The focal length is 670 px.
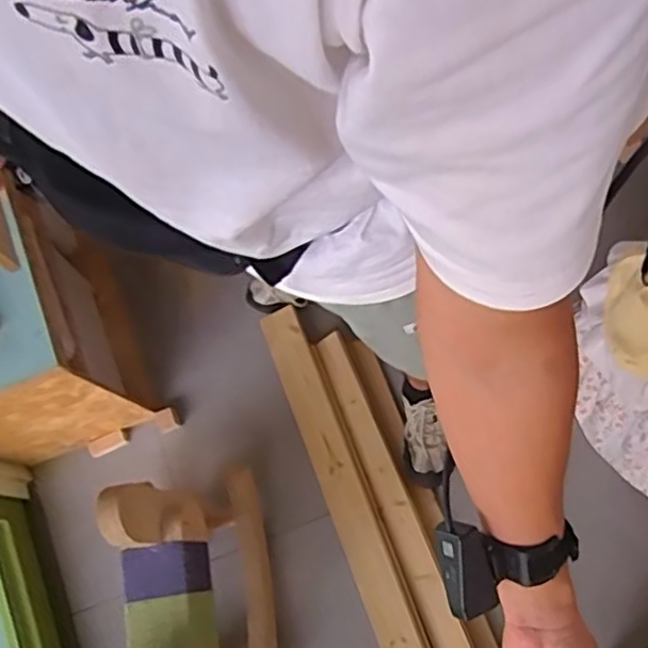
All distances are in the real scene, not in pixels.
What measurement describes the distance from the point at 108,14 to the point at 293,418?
4.129ft

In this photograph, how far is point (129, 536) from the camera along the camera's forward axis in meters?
1.113

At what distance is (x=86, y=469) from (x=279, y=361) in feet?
1.590

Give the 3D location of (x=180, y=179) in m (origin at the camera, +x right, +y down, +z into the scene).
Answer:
(-0.071, -0.071, 0.406)

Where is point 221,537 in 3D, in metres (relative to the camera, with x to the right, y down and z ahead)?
(-0.207, 0.446, 1.390)

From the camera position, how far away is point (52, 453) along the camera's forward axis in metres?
1.574

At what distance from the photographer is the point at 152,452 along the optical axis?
5.073 ft

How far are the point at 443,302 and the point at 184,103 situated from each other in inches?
5.44

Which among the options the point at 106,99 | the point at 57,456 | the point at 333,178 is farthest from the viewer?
the point at 57,456

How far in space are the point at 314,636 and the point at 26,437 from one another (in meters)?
0.691

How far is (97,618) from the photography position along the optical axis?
1.449 metres

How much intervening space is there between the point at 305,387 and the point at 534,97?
1288 millimetres

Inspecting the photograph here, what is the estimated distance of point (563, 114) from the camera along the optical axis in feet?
0.691

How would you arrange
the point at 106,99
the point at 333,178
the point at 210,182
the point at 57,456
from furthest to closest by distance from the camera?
the point at 57,456 > the point at 333,178 > the point at 210,182 > the point at 106,99

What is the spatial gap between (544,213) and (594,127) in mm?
36

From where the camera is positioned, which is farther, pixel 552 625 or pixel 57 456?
pixel 57 456

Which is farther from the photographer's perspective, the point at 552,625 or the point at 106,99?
the point at 552,625

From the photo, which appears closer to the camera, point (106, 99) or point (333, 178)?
point (106, 99)

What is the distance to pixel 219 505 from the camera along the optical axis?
1.435 meters

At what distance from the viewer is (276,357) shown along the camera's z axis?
152.6 cm

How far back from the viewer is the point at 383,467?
1.373 metres

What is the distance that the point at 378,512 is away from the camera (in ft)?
4.402

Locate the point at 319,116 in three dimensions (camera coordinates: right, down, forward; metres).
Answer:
(0.002, -0.088, 0.331)
